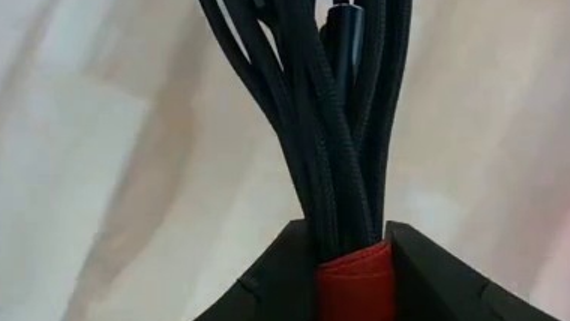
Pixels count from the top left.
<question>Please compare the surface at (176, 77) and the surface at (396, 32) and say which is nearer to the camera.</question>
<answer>The surface at (396, 32).</answer>
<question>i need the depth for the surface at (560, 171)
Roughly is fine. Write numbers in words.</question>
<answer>Twenty centimetres.</answer>
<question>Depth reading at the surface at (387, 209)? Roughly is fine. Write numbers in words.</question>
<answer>Twenty centimetres.</answer>
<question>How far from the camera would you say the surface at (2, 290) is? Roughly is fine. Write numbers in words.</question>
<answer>Twenty centimetres.</answer>
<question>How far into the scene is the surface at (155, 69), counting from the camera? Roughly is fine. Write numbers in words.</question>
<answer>Nineteen centimetres.</answer>
